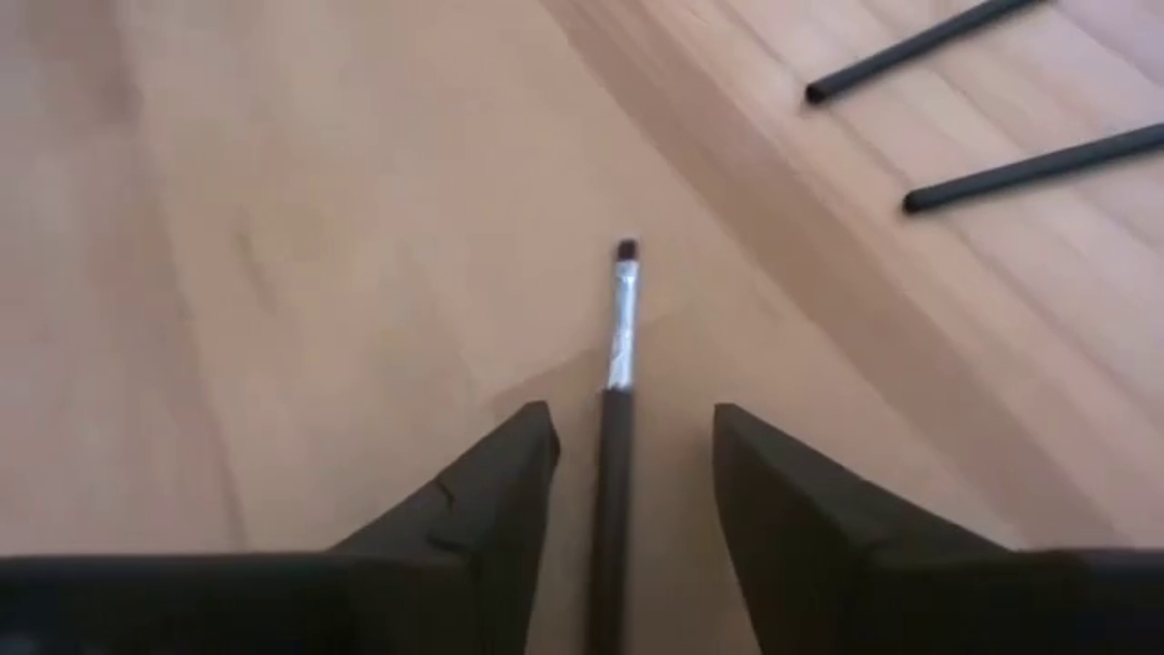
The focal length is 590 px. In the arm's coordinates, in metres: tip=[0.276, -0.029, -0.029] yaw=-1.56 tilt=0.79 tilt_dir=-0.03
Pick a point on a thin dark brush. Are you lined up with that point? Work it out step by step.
Thin dark brush: pixel (619, 346)
Where the gripper would land if it went straight down: (633, 431)
Error right in the picture ≈ -0.004 m
Error up in the picture ≈ 0.011 m
Picture right, in the arm's axes = (cos(yaw), sin(yaw)) = (cos(-1.56), sin(-1.56)) = (0.011, -1.000)
Picture up, in the arm's axes = (-sin(yaw), cos(yaw)) = (1.000, 0.011)
Move = error right × picture right + error up × picture up = -0.004 × (0.011, -1.000) + 0.011 × (1.000, 0.011) = (0.011, 0.004) m
Goal = tip + move = (0.276, -0.029) + (0.011, 0.004) = (0.287, -0.025) m
Distance to move = √(0.011² + 0.004²) = 0.012 m
Lined up (within 0.02 m)? 0.012 < 0.02, so yes
